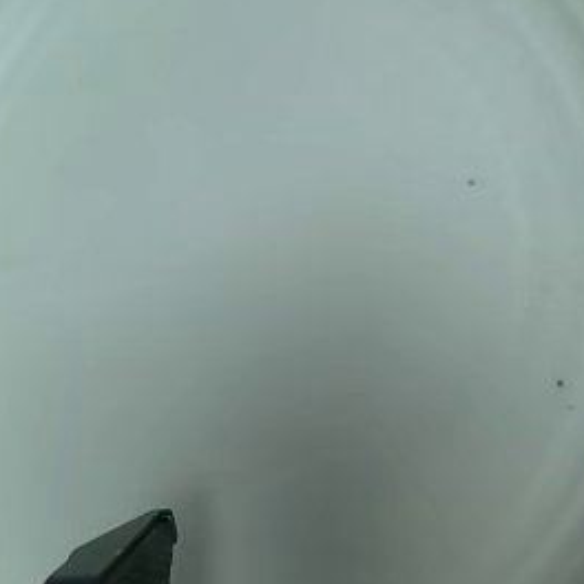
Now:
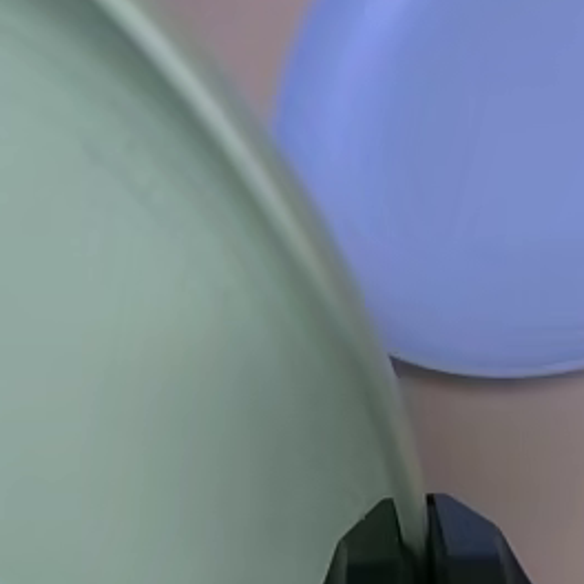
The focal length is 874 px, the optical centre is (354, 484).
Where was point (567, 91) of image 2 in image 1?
out of view
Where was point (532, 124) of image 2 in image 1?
out of view
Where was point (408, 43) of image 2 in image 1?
out of view
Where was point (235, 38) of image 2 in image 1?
out of view
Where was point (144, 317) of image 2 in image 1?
out of view
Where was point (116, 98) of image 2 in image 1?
out of view
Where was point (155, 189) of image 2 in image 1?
out of view
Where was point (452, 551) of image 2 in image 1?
on the gripper
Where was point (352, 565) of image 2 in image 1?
on the gripper
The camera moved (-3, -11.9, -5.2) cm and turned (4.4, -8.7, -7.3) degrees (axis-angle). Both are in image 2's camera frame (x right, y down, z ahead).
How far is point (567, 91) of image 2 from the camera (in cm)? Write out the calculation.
In image 1: out of view, so can't triangulate
Depth ~ 26.2 cm
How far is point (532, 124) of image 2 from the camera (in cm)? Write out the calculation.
In image 1: out of view, so can't triangulate
Depth ~ 26.7 cm
